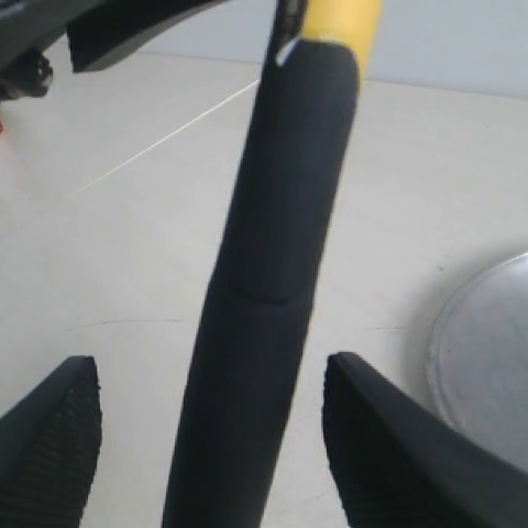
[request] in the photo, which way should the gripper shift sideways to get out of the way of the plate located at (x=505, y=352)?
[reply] left
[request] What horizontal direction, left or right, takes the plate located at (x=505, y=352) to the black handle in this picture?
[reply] left
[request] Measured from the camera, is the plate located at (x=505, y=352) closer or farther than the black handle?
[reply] farther
